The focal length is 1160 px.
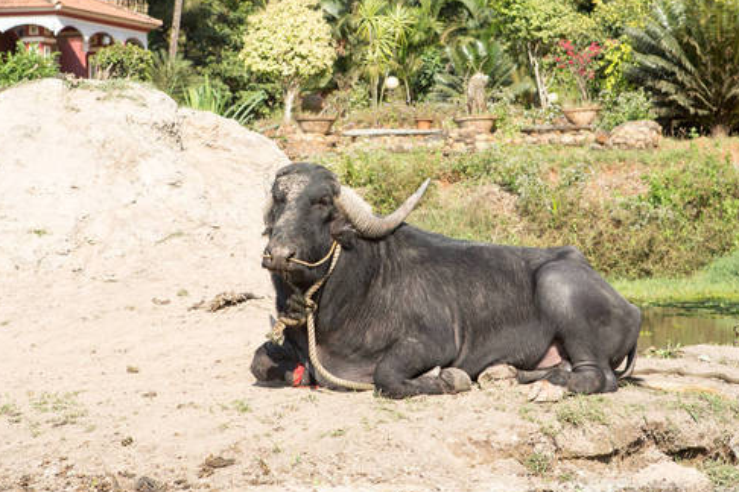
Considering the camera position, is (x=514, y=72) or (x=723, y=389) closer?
(x=723, y=389)

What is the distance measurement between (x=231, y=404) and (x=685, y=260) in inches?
480

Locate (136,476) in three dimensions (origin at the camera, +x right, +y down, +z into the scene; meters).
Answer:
(-1.13, 1.12, 5.66)

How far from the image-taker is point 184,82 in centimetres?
3022

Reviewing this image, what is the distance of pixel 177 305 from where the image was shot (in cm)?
1019

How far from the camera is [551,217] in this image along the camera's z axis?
59.5 feet

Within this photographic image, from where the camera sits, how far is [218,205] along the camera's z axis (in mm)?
12574

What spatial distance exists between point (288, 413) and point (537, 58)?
26295 millimetres

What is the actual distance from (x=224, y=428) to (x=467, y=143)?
15.1 metres

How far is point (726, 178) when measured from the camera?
61.2 ft

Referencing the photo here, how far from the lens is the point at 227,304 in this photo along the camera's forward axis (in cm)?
995

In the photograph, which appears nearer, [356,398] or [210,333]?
[356,398]

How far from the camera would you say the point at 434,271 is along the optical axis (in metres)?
7.13

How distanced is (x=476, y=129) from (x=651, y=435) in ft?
49.0

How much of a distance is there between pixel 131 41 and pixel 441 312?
25.5 metres

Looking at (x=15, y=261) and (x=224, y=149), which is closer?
(x=15, y=261)

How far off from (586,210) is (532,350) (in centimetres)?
1146

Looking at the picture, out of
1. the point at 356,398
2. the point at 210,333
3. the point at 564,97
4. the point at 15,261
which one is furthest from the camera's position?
the point at 564,97

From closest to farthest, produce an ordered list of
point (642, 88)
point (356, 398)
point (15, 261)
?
point (356, 398)
point (15, 261)
point (642, 88)

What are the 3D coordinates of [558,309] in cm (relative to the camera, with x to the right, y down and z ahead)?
(111, 37, 685)

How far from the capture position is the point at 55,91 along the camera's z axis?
12.7 m

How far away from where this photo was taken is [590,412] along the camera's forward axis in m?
6.18

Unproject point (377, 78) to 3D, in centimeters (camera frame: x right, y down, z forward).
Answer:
(23, -463, 3198)
